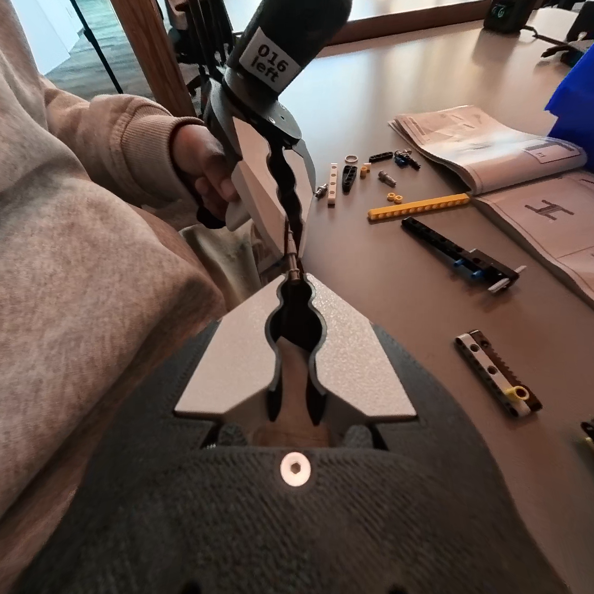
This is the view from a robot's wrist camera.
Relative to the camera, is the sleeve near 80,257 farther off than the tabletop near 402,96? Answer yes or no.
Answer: No.
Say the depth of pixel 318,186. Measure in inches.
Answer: 10.9 in.
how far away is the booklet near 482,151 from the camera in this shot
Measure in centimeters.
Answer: 28.1 cm.
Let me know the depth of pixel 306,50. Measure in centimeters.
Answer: 18.2 cm.
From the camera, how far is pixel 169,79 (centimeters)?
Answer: 142.6 cm.
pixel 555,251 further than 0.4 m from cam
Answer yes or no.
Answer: No.
